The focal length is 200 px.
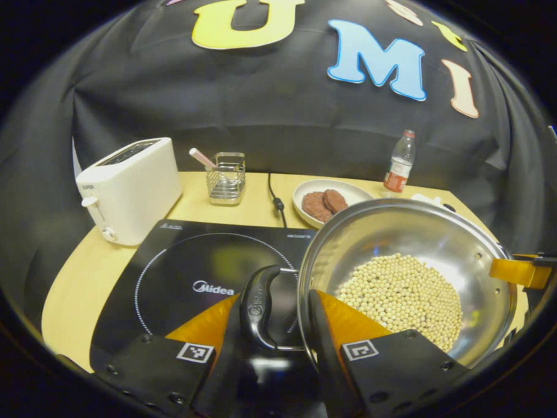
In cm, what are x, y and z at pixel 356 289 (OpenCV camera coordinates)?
(8.9, 10.3, 19.3)

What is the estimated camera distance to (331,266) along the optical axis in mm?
199

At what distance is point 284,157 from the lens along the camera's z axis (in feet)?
1.923

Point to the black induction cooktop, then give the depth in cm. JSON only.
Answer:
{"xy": [188, 274], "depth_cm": 21.4}

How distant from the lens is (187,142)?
533 millimetres

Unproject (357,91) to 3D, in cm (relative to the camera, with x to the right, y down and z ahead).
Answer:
(23.2, -39.1, 44.2)

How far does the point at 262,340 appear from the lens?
97mm

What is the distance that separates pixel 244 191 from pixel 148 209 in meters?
0.252

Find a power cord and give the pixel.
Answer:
(276, 200)

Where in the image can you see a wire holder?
[226,177]

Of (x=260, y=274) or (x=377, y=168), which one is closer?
(x=260, y=274)

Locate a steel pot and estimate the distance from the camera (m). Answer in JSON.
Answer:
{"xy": [434, 237], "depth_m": 0.214}

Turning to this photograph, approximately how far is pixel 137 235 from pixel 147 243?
8.9 cm

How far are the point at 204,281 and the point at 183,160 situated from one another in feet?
1.685

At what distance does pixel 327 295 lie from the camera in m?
0.132

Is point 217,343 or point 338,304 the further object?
point 338,304

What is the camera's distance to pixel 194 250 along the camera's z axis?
25.1 centimetres

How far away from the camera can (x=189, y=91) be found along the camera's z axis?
1.391 ft

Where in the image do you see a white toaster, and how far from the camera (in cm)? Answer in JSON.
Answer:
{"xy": [130, 188], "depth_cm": 27.4}

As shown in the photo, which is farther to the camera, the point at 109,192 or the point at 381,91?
the point at 381,91

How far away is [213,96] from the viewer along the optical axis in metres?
0.447

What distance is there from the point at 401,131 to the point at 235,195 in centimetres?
56.8
